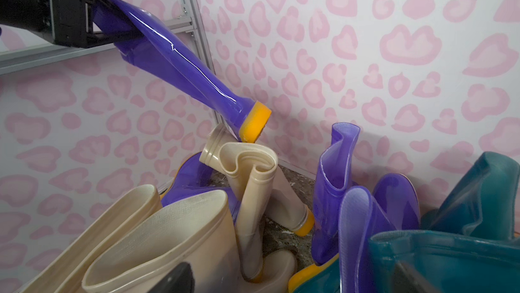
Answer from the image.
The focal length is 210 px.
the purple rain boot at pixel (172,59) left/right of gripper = Left
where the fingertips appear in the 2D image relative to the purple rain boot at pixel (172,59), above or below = Below
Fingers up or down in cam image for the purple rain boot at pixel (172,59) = Up
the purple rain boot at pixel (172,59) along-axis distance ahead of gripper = 25 cm
